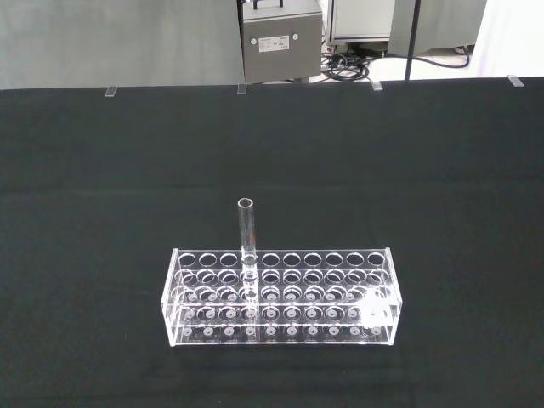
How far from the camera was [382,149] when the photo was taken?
2.888 ft

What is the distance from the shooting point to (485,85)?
3.448ft

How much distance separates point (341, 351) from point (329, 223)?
210 millimetres

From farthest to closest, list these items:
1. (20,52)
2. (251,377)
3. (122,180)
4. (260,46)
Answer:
(260,46) > (20,52) > (122,180) > (251,377)

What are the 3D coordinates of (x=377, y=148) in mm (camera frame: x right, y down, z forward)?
(175, -96, 882)

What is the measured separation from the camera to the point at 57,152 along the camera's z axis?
87.2 centimetres

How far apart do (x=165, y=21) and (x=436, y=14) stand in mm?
1347

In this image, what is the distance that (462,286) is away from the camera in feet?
2.134

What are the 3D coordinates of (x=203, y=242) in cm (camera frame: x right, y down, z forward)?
(-9.7, 5.2, 70.7)

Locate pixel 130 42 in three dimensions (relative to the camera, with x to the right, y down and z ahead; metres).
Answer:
(-0.415, -0.470, 1.507)

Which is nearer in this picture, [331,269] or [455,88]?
[331,269]

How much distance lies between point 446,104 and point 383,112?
125 millimetres

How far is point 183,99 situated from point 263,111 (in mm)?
163

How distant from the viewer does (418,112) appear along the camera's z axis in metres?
0.972

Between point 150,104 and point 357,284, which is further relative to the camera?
point 150,104

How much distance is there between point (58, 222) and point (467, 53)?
246.1 centimetres

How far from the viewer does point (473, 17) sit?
2.341 m

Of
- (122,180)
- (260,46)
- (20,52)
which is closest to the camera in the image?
(122,180)

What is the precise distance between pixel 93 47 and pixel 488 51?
4.344ft

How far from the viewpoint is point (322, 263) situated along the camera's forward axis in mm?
592

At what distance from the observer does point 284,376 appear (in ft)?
1.817

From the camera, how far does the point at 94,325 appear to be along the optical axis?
604mm

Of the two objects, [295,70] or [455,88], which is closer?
[455,88]
